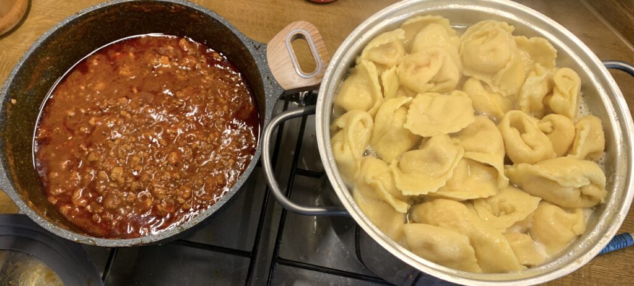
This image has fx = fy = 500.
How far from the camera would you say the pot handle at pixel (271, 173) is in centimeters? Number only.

39.5

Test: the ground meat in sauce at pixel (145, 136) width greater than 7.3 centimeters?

yes

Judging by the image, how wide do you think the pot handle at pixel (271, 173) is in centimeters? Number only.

7.9

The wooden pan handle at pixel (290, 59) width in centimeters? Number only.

6.5

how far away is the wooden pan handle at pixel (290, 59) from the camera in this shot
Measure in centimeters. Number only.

45.6

